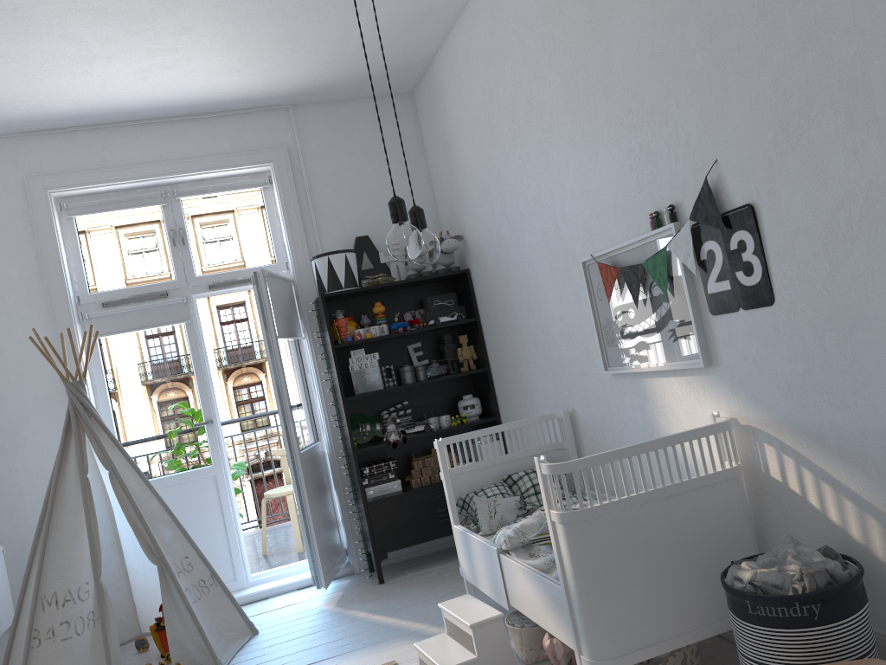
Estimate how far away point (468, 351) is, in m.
4.70
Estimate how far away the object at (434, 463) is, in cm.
470.8
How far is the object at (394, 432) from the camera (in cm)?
442.5
